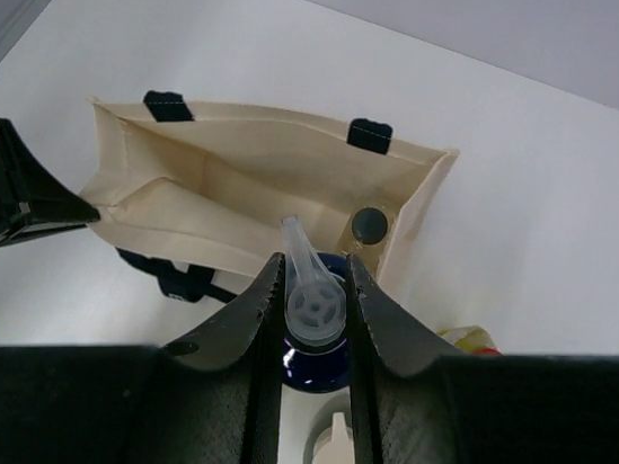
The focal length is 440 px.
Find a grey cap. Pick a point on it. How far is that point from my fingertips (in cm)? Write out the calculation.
Where the fingertips would meet: pixel (316, 257), depth ≈ 14.9 cm
Grey cap: pixel (369, 224), depth ≈ 43.4 cm
Forward = object depth - fingertip depth = 43.4 - 14.9 = 28.5 cm
Right of the fingertips ≈ 4.4 cm
Down from the fingertips ≈ 0.7 cm
Distance = √(forward² + right² + down²) = √(28.5² + 4.4² + 0.7²) = 28.8 cm
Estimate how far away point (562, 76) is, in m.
0.673
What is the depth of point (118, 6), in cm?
75.4
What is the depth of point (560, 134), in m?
0.672
